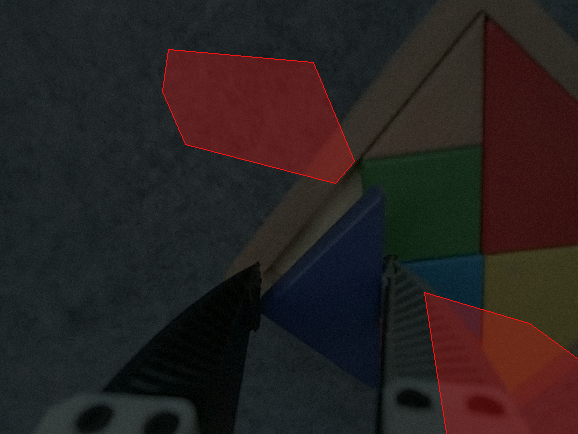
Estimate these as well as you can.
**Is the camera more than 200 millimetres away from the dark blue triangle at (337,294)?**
no

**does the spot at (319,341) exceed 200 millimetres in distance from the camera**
no

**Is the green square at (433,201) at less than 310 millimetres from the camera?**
yes

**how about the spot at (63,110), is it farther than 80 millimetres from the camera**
yes

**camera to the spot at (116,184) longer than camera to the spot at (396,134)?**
yes

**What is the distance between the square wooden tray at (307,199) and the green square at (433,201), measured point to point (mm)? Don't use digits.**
thirty-nine millimetres

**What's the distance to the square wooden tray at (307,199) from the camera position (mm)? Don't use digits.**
one hundred thirty millimetres

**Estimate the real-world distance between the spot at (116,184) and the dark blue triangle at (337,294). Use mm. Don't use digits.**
eighty-three millimetres

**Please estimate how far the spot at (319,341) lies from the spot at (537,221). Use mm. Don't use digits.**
seventy-seven millimetres

